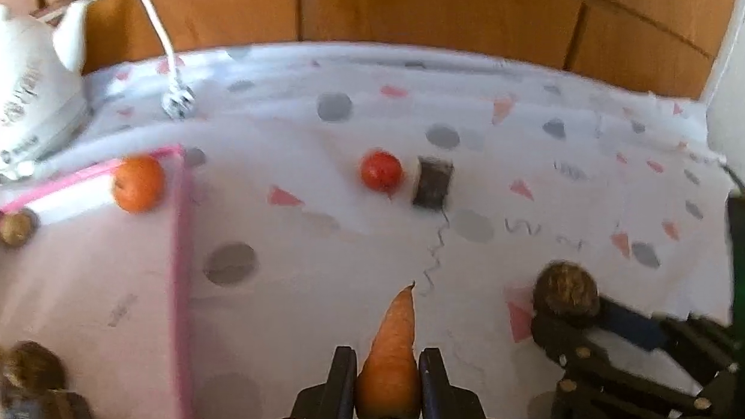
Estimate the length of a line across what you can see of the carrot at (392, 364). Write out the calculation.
Physical size ≈ 1.8 cm
Endpoints: (363, 364), (417, 364)
Apparent size = 417 - 363 = 54 px
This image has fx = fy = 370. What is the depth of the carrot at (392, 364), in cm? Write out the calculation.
Depth = focal length * physical size / apparent size = 370 * 1.8 / 54 = 12.3 cm
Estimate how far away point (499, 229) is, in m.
0.24
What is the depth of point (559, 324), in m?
0.17
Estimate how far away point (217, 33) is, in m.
0.36
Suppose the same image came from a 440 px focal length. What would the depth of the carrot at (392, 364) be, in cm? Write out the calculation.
Depth = focal length * physical size / apparent size = 440 * 1.8 / 54 = 14.7 cm
